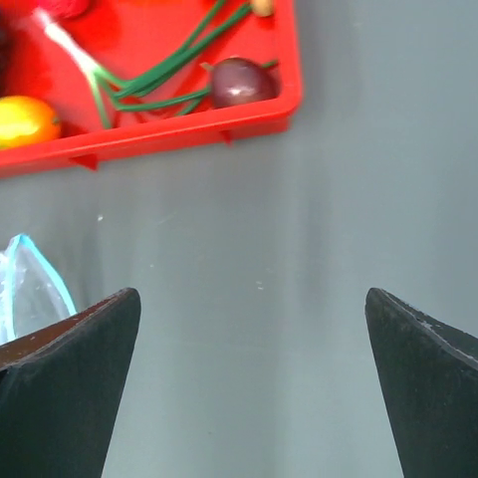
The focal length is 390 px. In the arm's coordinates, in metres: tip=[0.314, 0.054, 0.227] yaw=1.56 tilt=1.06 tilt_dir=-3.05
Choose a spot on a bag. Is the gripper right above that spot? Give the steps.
Bag: at (30, 301)
Going straight down, the gripper lands at: (298, 304)
Offset right in the picture ~ -0.281 m
Offset up in the picture ~ 0.002 m
Picture right, in the arm's axes = (cos(yaw), sin(yaw)) = (cos(1.56), sin(1.56)) = (0.011, 1.000)
Picture up, in the arm's axes = (-sin(yaw), cos(yaw)) = (-1.000, 0.011)
Move = offset right * picture right + offset up * picture up = -0.281 * (0.011, 1.000) + 0.002 * (-1.000, 0.011) = (-0.005, -0.281) m
Goal = tip + move = (0.314, 0.054) + (-0.005, -0.281) = (0.309, -0.227) m
Length of the move = sqrt((-0.005)**2 + (-0.281)**2) = 0.281 m
Lined up (within 0.02 m)? 0.281 >= 0.02, so no
